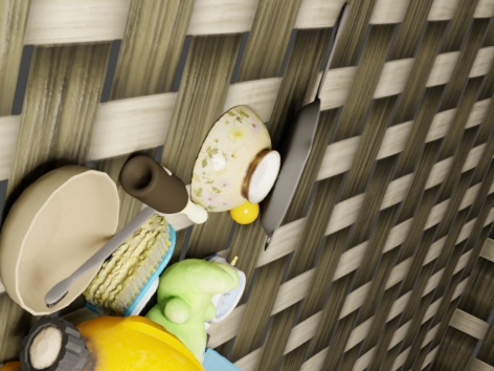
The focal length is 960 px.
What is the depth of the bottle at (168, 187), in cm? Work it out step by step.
Opposite edges: (124, 163), (204, 222)
True size across the line of sight ≈ 11.5 cm
Size in pixels = √((204 - 124)² + (222 - 163)²) = 99 px
Distance from the camera = focal length · true size / size in pixels = 960 · 11.5 / 99 = 111.5 cm
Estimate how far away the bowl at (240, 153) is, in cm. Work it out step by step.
Opposite edges: (235, 105), (235, 208)
True size across the line of sight ≈ 12.9 cm
Size in pixels = 208 - 105 = 103 px
Distance from the camera = focal length · true size / size in pixels = 960 · 12.9 / 103 = 120.2 cm
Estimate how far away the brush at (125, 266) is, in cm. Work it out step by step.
Opposite edges: (166, 219), (97, 313)
True size across the line of sight ≈ 13.5 cm
Size in pixels = √((166 - 97)² + (313 - 219)²) = 117 px
Distance from the camera = focal length · true size / size in pixels = 960 · 13.5 / 117 = 110.8 cm
